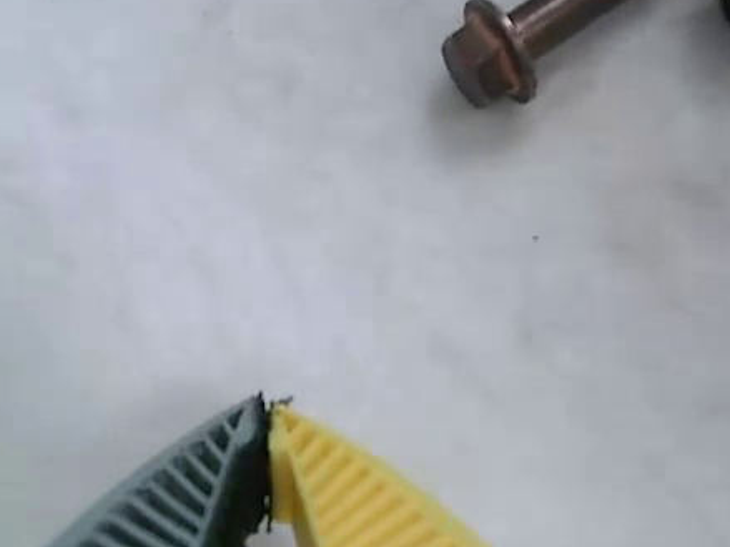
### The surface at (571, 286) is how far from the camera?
14 centimetres

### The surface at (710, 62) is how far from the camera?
14 centimetres

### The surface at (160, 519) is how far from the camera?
9 centimetres

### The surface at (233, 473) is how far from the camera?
11 centimetres

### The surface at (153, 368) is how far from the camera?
16 centimetres

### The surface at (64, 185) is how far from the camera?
17 centimetres

